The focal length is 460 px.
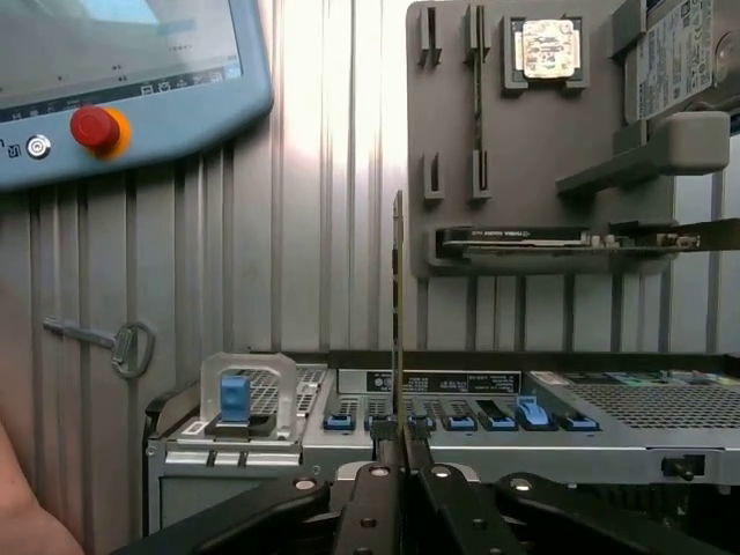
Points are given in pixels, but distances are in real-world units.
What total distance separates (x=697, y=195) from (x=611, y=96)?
10.8 cm

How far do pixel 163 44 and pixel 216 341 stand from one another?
0.228m

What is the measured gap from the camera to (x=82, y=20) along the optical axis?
1.093 ft

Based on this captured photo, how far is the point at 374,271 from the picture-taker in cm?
36.7

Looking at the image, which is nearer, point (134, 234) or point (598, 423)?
point (598, 423)

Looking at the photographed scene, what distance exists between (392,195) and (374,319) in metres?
0.100

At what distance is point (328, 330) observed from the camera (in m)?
0.370

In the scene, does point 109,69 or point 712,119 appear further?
point 109,69

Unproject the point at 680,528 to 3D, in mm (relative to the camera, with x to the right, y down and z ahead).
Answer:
(246, 194, 355)

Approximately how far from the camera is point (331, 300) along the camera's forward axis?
0.368m

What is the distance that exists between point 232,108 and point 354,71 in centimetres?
10.3

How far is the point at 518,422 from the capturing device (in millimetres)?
235

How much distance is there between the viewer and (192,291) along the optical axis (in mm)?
369

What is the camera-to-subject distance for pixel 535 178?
35.8 cm

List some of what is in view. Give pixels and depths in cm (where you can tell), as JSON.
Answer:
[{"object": "ram", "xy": [399, 301]}, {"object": "teach pendant", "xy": [115, 80], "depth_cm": 33.1}, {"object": "key", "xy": [118, 342], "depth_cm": 36.7}, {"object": "card", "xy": [555, 241], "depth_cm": 28.8}]

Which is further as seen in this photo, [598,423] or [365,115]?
[365,115]

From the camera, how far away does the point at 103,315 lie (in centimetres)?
37.0

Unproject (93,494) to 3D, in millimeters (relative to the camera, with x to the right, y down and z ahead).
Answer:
(-230, 176, 375)
